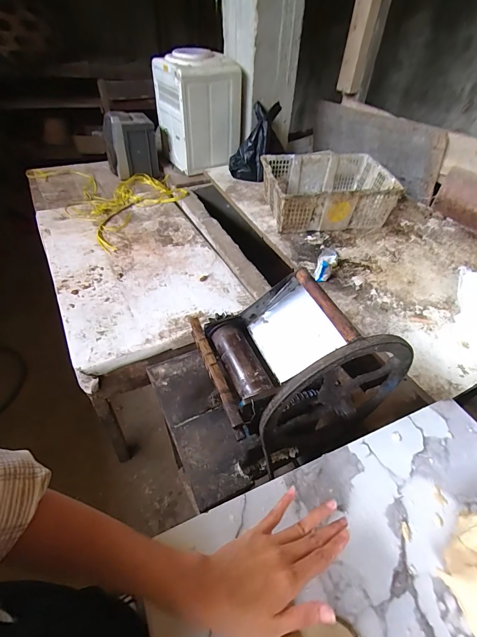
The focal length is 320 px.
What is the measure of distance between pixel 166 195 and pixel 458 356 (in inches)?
51.51

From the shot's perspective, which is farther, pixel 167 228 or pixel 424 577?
pixel 167 228

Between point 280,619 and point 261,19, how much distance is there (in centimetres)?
187.5

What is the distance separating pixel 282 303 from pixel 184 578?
43.3cm

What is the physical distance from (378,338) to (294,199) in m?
0.836

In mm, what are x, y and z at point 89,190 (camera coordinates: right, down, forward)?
(-686, -588, 1490)

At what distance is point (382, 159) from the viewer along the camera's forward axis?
156.2 cm

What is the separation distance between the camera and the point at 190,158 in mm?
1525

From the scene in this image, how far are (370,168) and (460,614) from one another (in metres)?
1.416

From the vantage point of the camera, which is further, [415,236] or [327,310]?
[415,236]

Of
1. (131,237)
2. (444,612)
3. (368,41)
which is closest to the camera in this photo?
(444,612)

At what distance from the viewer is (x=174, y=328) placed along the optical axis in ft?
3.030

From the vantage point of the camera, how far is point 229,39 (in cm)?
142.1

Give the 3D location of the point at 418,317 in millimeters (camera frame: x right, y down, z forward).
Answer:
(523, -4, 944)

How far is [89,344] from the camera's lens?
0.869m

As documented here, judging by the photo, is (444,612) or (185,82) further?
(185,82)

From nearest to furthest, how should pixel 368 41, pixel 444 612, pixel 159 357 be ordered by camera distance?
pixel 444 612 < pixel 159 357 < pixel 368 41

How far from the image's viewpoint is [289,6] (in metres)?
1.343

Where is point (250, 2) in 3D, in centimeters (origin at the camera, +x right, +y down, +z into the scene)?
(4.9, -125.6, 128.8)

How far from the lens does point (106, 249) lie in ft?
3.847

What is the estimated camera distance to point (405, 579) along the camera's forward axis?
0.348 meters

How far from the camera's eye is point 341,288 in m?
1.025

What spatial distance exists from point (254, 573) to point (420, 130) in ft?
5.423
